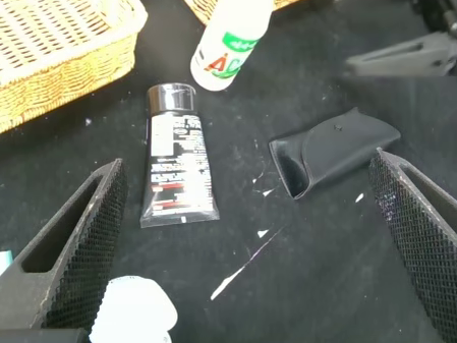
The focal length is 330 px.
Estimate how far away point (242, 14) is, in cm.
28.9
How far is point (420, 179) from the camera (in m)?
0.103
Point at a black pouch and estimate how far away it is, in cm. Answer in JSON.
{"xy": [317, 154], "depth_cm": 36.9}
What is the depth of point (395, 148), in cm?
45.8
